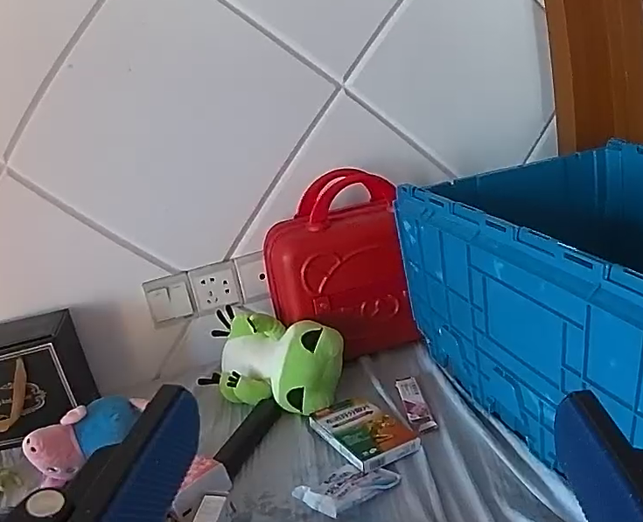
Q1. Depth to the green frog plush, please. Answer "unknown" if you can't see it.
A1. 74.3cm

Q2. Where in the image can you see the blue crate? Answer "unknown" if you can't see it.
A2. (x=594, y=323)

